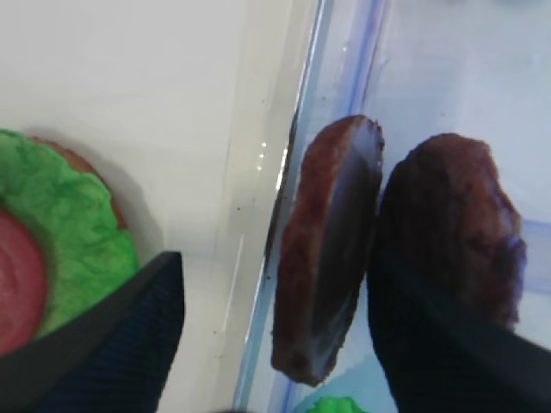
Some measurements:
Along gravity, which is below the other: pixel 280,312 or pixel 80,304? Pixel 80,304
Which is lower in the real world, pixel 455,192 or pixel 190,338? Pixel 190,338
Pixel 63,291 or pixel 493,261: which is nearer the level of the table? Pixel 63,291
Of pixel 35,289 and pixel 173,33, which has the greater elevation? Pixel 35,289
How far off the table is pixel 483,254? 93 mm
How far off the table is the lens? 190 mm
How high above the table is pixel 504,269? 95 mm
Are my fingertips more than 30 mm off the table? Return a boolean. True
